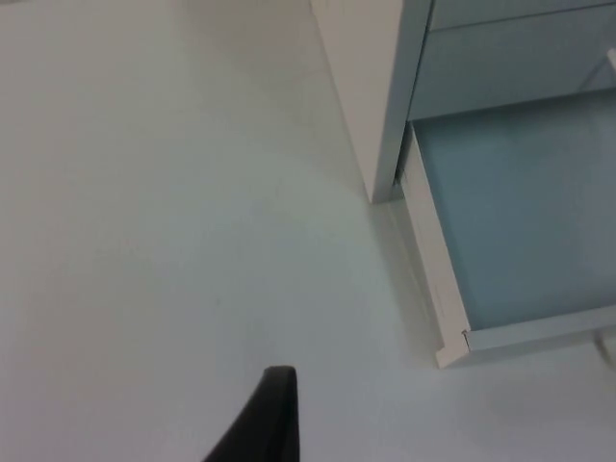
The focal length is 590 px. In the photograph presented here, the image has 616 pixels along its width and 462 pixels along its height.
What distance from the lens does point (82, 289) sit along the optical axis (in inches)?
17.28

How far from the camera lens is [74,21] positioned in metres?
0.57

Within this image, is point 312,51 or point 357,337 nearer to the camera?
point 357,337

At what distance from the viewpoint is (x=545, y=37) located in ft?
1.10

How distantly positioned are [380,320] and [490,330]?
3.59 inches

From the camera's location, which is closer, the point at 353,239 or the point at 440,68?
the point at 440,68

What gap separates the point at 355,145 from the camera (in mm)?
484

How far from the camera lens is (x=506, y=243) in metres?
0.44

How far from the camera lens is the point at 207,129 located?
50.7cm

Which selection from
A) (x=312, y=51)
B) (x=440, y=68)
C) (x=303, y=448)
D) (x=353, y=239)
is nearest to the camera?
(x=440, y=68)

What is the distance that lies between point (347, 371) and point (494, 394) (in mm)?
99

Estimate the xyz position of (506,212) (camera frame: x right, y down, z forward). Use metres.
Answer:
(0.149, -0.022, 0.453)

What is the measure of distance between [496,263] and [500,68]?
147 mm

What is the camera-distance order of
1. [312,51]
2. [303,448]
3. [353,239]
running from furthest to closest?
[312,51], [353,239], [303,448]

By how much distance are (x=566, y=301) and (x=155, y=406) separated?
296mm

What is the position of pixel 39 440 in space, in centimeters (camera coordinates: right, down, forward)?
(-17.8, 13.0, 38.9)

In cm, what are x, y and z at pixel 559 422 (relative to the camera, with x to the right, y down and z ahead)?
(16.3, 11.9, 39.2)

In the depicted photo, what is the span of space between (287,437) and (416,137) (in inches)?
12.69

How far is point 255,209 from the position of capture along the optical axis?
0.47 meters

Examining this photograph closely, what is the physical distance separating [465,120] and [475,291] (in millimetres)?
141

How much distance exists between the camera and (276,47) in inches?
21.70

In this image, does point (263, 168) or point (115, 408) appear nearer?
point (115, 408)

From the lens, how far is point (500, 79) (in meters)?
0.36
